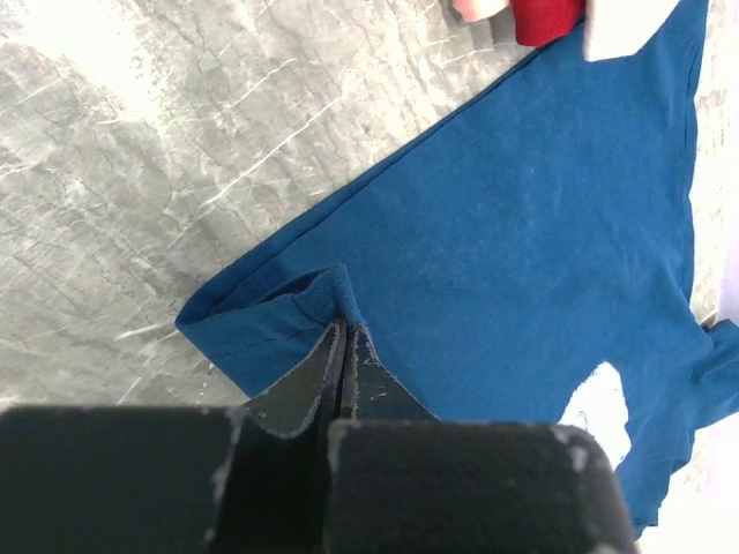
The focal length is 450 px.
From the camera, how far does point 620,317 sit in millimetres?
359

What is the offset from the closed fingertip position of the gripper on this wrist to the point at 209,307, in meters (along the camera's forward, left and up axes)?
(0.027, 0.056, 0.007)

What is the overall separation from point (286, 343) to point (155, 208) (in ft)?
0.22

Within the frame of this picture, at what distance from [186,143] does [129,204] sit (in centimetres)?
2.9

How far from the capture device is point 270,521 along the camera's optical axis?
0.05 metres

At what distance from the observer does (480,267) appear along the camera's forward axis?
253 mm

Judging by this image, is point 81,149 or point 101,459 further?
point 81,149

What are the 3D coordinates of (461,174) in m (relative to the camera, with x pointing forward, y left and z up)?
(0.229, -0.047, 0.053)

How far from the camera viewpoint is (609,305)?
0.34 meters

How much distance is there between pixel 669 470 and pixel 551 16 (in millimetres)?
552

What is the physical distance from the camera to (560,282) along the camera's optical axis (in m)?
0.30

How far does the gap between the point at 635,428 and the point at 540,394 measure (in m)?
0.20

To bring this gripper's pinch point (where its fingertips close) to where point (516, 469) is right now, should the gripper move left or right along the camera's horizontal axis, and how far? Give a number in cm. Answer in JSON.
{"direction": "right", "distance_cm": 1.6}

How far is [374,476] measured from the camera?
0.102 ft

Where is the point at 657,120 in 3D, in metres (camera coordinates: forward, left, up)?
(0.311, -0.201, 0.111)

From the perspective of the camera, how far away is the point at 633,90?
0.943ft

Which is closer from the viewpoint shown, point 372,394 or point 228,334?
point 372,394

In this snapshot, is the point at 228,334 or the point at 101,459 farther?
the point at 228,334

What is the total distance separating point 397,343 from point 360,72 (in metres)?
0.13

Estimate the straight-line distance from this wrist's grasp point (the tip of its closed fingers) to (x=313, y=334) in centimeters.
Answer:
2.4

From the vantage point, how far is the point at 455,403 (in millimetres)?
278

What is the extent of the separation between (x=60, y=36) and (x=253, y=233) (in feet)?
0.28

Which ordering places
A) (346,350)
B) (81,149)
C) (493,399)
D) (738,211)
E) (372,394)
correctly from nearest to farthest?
(372,394) → (346,350) → (81,149) → (493,399) → (738,211)

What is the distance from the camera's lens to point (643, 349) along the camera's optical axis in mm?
398

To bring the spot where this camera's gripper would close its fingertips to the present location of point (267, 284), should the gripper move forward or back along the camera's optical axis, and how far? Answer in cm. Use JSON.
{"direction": "forward", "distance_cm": 4.0}

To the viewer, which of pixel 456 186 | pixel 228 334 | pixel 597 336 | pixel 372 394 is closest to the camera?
pixel 372 394

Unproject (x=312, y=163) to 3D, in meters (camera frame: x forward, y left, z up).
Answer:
(0.188, 0.023, 0.049)
